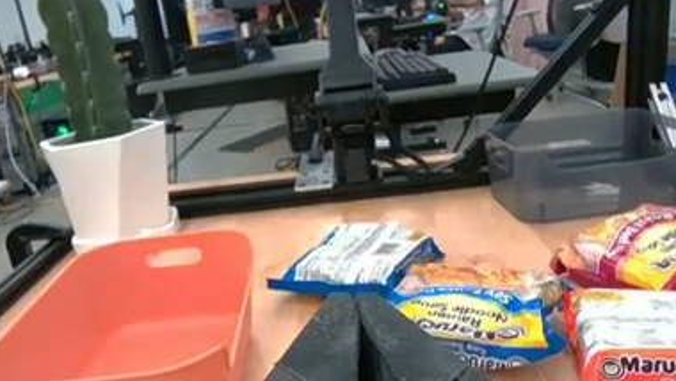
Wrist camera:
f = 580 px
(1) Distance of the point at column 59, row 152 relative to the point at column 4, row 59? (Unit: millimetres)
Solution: 4566 millimeters.
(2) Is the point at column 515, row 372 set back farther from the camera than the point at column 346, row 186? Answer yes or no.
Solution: No.
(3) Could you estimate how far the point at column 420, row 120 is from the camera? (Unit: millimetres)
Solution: 1134 millimeters.
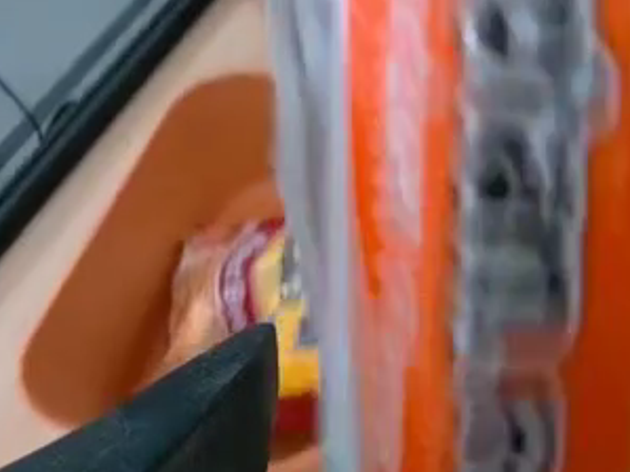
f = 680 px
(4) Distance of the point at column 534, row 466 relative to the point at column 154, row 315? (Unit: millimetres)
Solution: 314 millimeters.
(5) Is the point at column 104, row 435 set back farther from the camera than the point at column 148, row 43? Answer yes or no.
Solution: No.
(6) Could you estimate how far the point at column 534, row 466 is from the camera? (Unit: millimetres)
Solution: 64 millimeters.
